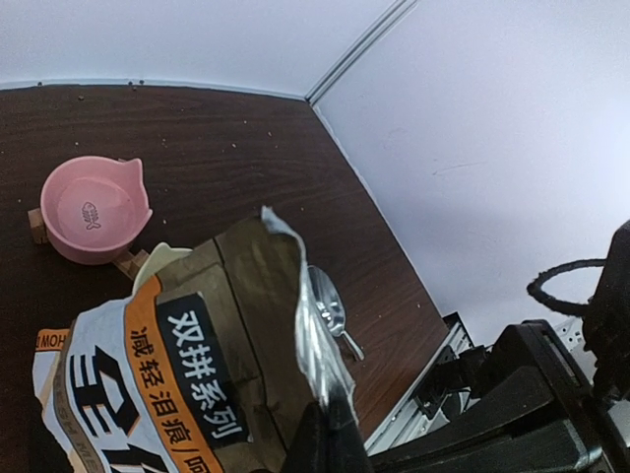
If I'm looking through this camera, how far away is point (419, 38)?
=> 67.9 centimetres or so.
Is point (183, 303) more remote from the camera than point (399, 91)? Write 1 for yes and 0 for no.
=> 0
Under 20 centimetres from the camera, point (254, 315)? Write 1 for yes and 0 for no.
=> 1
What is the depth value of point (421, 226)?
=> The camera is 79.3 centimetres from point (421, 226).
